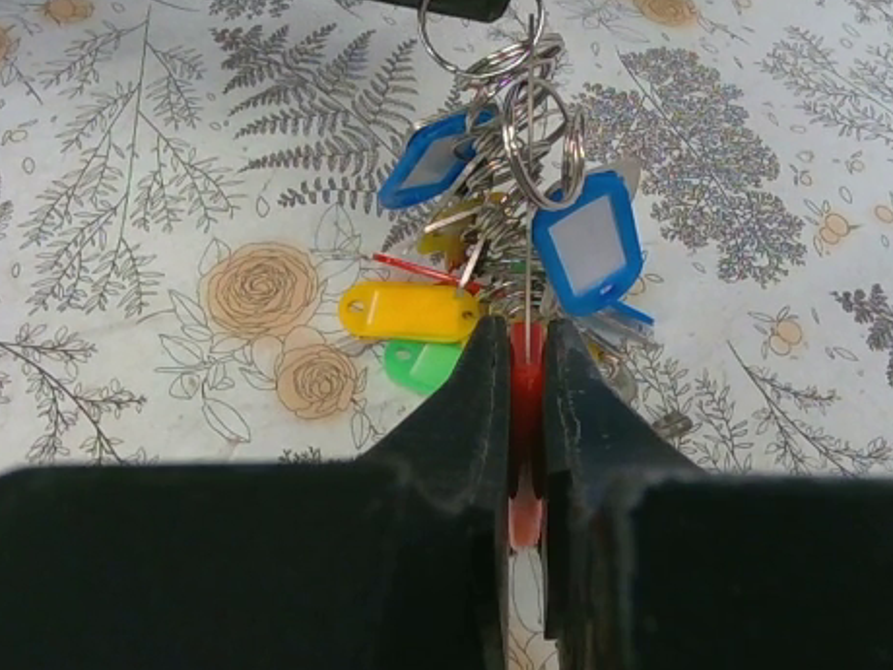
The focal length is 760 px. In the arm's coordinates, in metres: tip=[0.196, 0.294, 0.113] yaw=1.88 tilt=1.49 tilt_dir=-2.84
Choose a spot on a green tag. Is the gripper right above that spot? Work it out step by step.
Green tag: pixel (420, 366)
Going straight down, the gripper lands at: (497, 502)
Error right in the image: about -0.027 m
Error up in the image: about 0.041 m
Image right, in the arm's axes = (cos(yaw), sin(yaw)) = (cos(1.88), sin(1.88)) = (-0.304, 0.953)
Image up, in the arm's axes = (-sin(yaw), cos(yaw)) = (-0.953, -0.304)
Move = error right * image right + error up * image up = -0.027 * (-0.304, 0.953) + 0.041 * (-0.953, -0.304) = (-0.031, -0.038) m
Goal = tip + move = (0.196, 0.294) + (-0.031, -0.038) = (0.165, 0.256) m
Distance to move = sqrt((-0.031)^2 + (-0.038)^2) = 0.049 m
Lined up (within 0.02 m)? 0.049 >= 0.02, so no
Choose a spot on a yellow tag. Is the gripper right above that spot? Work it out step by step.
Yellow tag: pixel (385, 307)
Going straight down, the gripper lands at: (497, 502)
Error right in the image: about -0.040 m
Error up in the image: about 0.057 m
Image right, in the arm's axes = (cos(yaw), sin(yaw)) = (cos(1.88), sin(1.88)) = (-0.304, 0.953)
Image up, in the arm's axes = (-sin(yaw), cos(yaw)) = (-0.953, -0.304)
Move = error right * image right + error up * image up = -0.040 * (-0.304, 0.953) + 0.057 * (-0.953, -0.304) = (-0.042, -0.055) m
Goal = tip + move = (0.196, 0.294) + (-0.042, -0.055) = (0.154, 0.239) m
Distance to move = sqrt((-0.042)^2 + (-0.055)^2) = 0.069 m
Lined up (within 0.02 m)? 0.069 >= 0.02, so no
